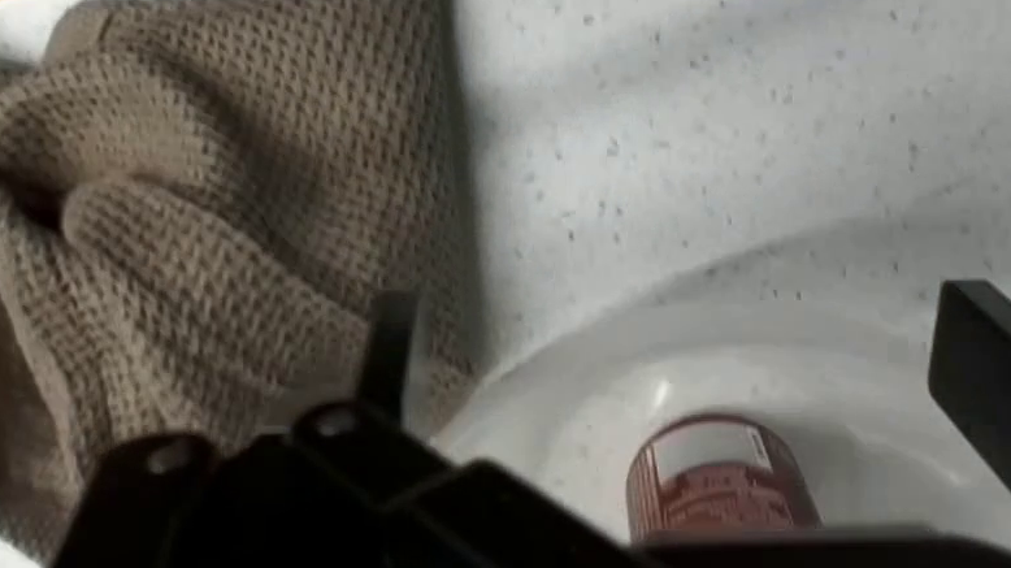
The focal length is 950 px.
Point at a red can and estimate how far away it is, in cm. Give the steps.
Pixel: (715, 482)
Edge pixels: (626, 484), (797, 466)
Size in the image = sqrt((797 - 626)^2 + (484 - 466)^2) = 172 px
Actual size ≈ 5.4 cm
Depth = focal length * actual size / size in the image = 950 * 5.4 / 172 = 29.8 cm
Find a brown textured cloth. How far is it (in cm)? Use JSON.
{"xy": [137, 212], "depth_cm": 23.8}
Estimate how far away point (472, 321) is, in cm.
29.8
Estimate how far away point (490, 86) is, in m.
0.28
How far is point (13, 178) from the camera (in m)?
0.26
